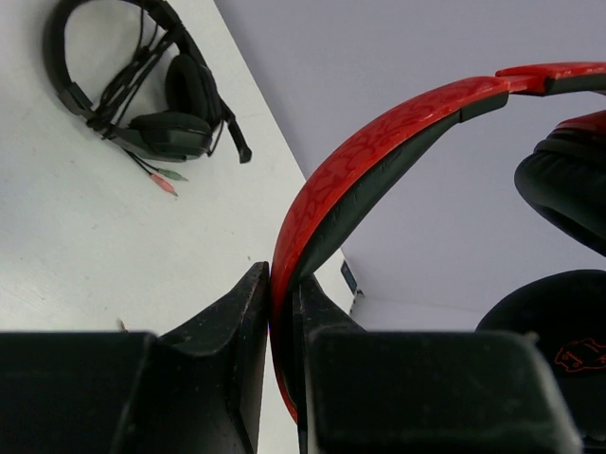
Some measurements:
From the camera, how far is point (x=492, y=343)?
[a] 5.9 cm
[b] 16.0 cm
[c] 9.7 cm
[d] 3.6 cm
[d]
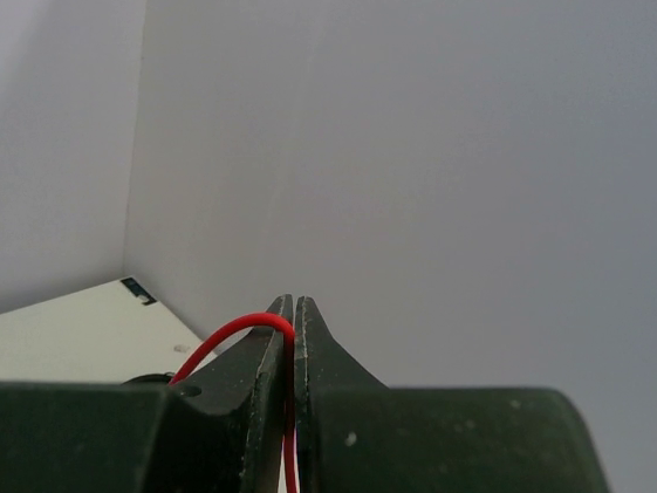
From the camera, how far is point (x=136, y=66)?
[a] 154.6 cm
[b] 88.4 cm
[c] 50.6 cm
[b]
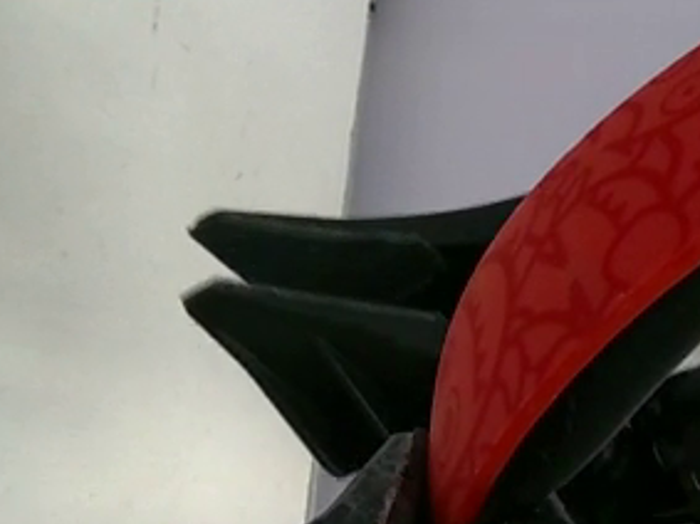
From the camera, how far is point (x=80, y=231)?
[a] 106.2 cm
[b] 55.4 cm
[b]
